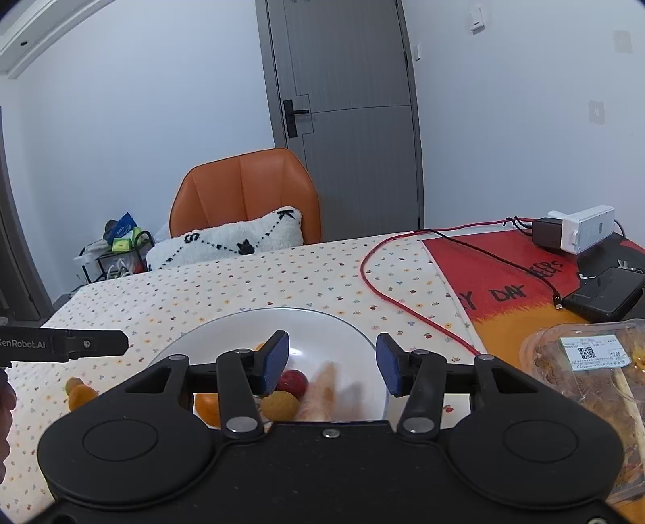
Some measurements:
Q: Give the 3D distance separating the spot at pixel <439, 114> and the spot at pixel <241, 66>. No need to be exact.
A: 1.2 m
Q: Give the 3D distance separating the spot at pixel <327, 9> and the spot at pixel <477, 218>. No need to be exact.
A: 1.5 m
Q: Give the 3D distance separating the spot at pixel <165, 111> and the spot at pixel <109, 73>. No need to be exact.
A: 0.6 m
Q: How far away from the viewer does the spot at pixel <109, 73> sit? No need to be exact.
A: 1.3 m
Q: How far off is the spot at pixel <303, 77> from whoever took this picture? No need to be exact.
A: 1.5 m
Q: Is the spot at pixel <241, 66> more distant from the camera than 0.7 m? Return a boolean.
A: True
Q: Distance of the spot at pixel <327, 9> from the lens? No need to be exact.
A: 1.3 m
